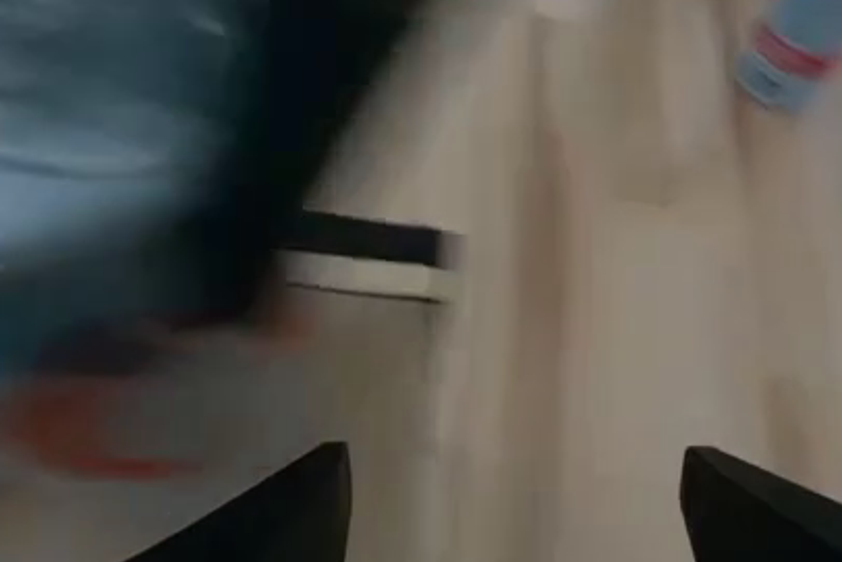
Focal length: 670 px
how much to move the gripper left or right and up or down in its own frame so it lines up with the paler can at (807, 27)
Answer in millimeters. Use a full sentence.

In the gripper's own frame, pointing the fingers straight at the paler can at (807, 27) calls for a shift of 186 millimeters to the right and 109 millimeters up.

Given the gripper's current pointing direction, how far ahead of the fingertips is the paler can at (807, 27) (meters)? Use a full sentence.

Depth-wise, along the approach, the paler can at (807, 27) lies in front of the fingers by 0.341 meters.

